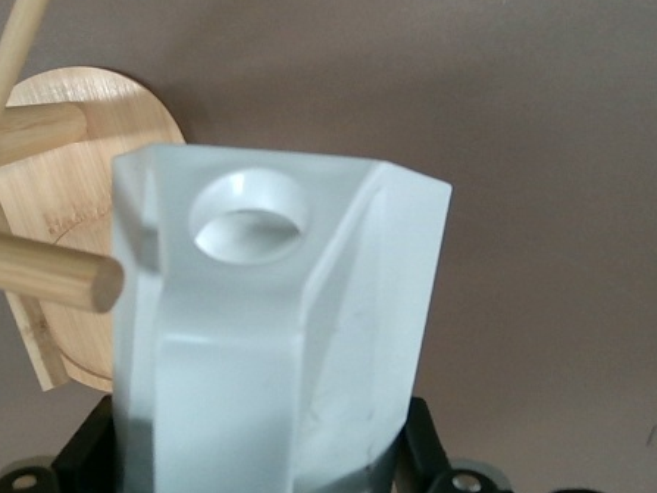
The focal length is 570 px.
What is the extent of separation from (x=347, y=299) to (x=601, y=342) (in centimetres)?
39.8

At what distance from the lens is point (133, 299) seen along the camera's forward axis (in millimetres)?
116

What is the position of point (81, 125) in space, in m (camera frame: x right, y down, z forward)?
(-0.148, -0.072, 0.331)

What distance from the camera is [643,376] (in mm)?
461

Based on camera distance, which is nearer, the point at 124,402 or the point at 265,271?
the point at 265,271

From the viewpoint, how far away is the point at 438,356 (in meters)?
0.430

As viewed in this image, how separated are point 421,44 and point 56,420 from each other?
36.1 centimetres

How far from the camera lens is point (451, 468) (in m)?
0.122

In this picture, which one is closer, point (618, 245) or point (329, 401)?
point (329, 401)

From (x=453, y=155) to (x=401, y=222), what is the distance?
0.925ft

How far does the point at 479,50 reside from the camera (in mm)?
375

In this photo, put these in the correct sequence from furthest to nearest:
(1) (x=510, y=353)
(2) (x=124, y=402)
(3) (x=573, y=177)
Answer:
(1) (x=510, y=353) > (3) (x=573, y=177) > (2) (x=124, y=402)

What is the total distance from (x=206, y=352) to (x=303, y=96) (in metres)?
0.298

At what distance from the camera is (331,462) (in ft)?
0.394

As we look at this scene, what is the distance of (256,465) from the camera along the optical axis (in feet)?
0.318

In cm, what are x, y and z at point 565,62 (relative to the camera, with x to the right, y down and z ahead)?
(15.8, -12.4, 38.5)

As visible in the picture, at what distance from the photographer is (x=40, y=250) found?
9.2cm

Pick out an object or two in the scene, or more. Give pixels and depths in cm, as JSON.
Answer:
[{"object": "white faceted cup", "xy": [263, 367], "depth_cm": 9.0}]
